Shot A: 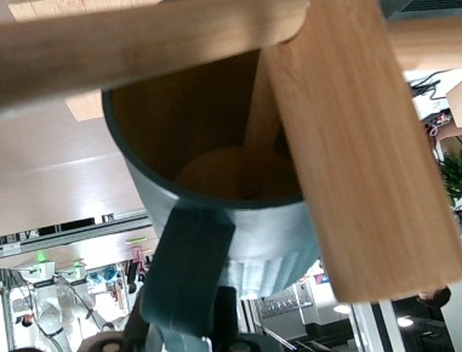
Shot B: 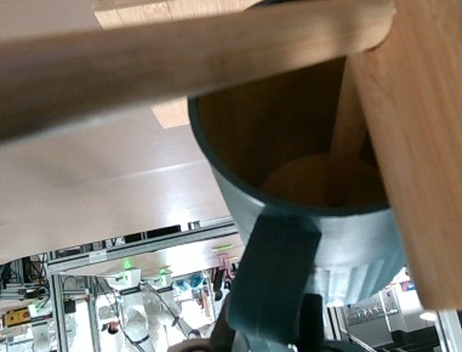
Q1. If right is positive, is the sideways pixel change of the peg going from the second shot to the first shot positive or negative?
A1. negative

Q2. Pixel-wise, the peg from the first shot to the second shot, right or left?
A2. right

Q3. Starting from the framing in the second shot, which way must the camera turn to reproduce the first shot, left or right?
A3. right

